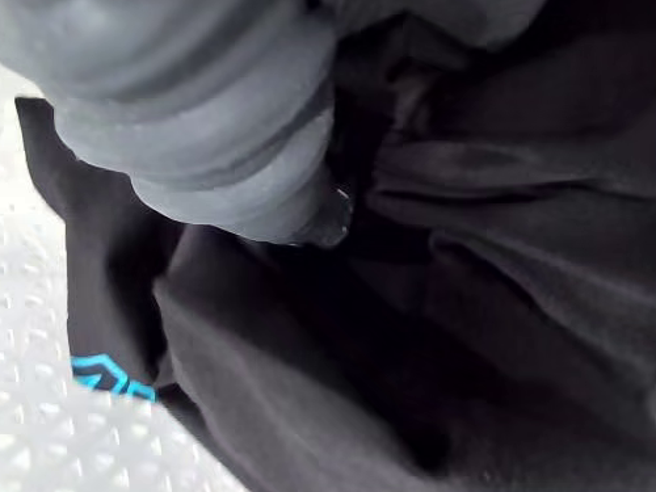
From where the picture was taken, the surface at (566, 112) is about 7.4 cm away.
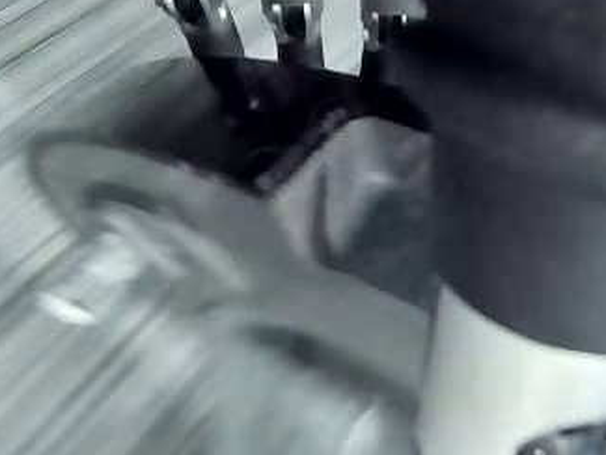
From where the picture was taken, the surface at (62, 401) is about 59.8 cm away.
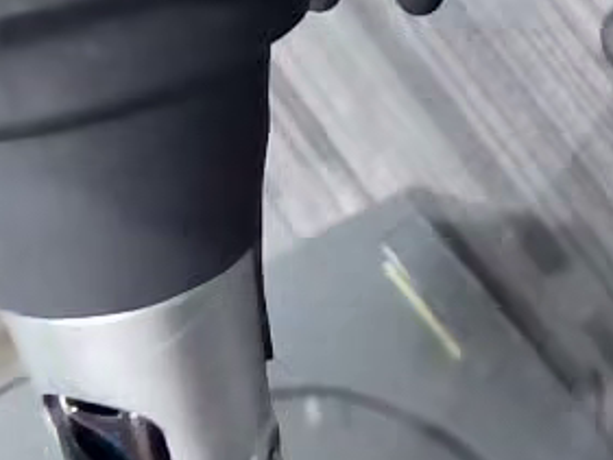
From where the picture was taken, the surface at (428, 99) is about 69.7 cm away.
